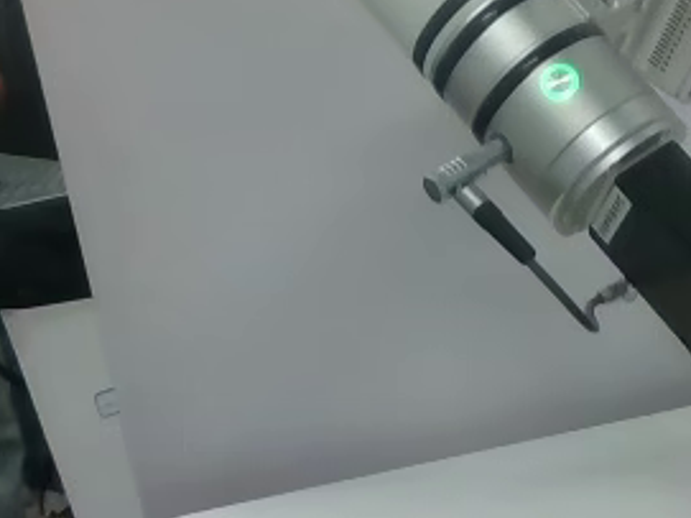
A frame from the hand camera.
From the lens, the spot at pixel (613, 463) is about 0.74 m away.
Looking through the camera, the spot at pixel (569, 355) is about 0.81 m away.
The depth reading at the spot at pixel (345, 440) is 0.82 m.
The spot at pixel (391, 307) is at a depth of 0.81 m.
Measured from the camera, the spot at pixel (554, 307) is 0.81 m away.
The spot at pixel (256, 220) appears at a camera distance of 0.80 m.
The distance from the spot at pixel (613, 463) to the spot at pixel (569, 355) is 0.09 m.
